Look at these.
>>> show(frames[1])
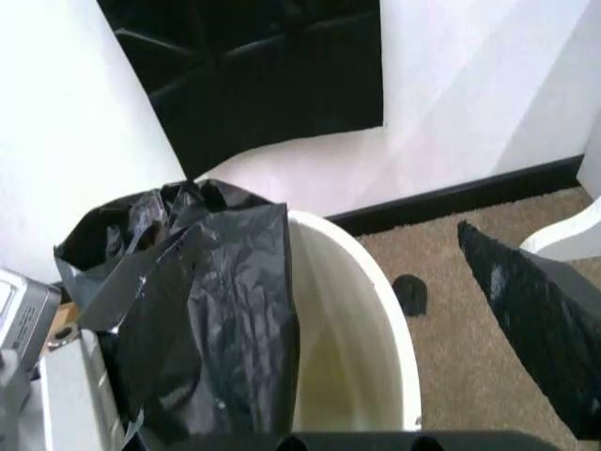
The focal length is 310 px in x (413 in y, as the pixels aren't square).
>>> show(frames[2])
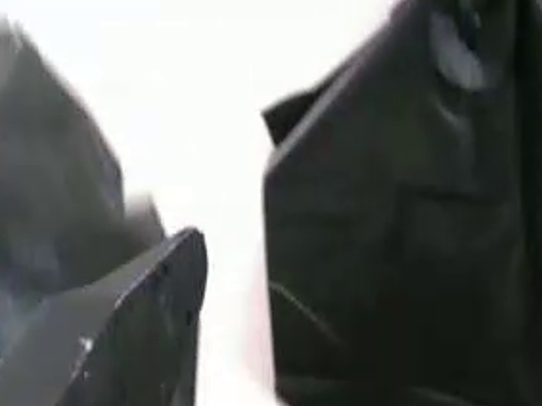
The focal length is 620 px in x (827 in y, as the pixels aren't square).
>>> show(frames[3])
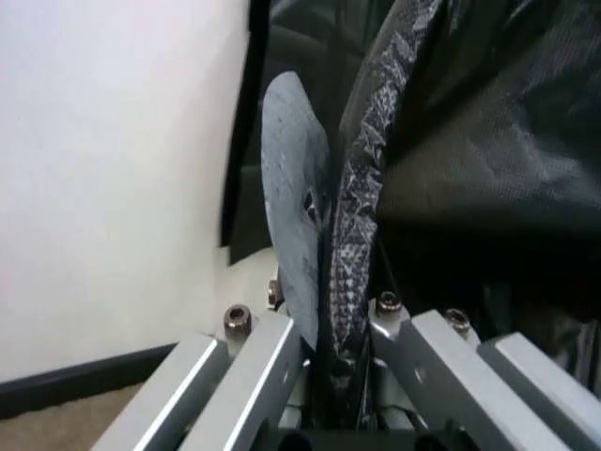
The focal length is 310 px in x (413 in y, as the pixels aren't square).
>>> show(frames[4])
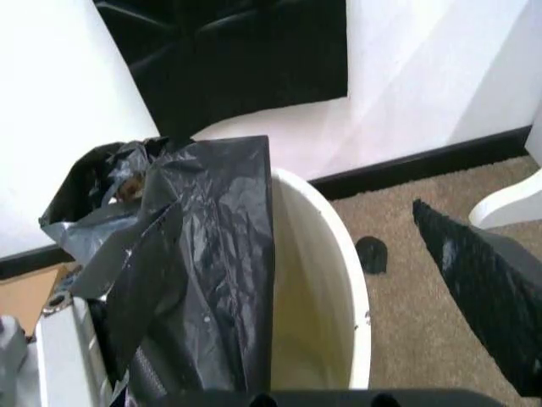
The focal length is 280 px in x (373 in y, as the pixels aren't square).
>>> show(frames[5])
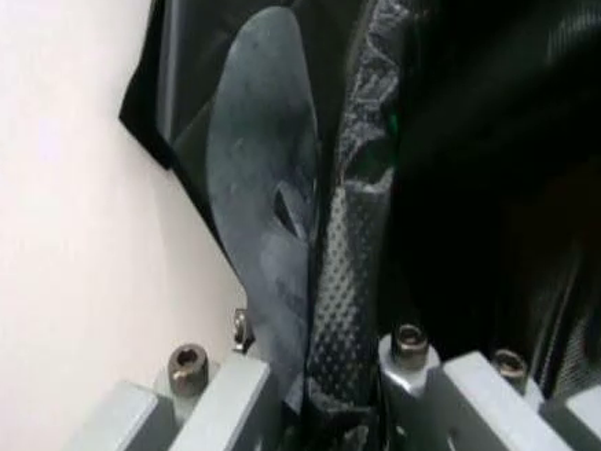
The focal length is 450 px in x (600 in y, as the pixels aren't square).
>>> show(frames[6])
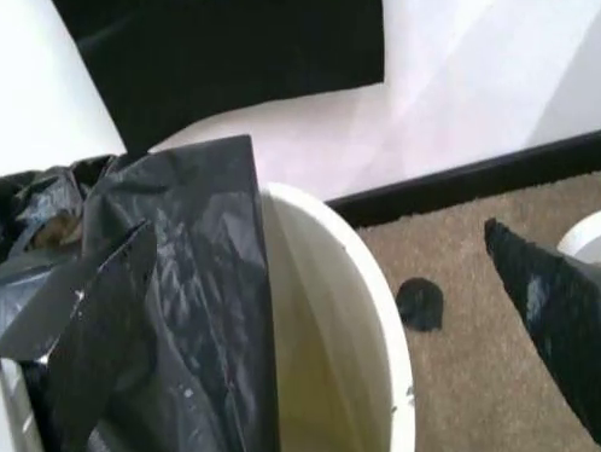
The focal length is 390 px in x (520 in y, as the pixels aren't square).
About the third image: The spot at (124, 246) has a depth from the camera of 0.375 m.
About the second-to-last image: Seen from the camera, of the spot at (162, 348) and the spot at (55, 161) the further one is the spot at (162, 348).
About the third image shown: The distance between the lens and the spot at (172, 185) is 0.370 m.
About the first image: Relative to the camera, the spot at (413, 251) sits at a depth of 0.546 m.
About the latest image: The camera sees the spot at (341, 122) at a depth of 0.491 m.
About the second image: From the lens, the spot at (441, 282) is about 0.424 m away.
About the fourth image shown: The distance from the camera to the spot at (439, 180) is 0.536 m.
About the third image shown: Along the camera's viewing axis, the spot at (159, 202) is 0.372 m out.
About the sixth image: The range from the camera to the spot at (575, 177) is 0.562 m.
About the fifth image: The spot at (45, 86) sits 0.313 m from the camera.
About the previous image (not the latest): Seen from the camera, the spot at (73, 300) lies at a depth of 0.330 m.
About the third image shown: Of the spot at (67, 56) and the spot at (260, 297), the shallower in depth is the spot at (67, 56).
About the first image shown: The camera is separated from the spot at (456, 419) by 0.399 m.
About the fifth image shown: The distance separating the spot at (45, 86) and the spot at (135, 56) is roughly 0.068 m.
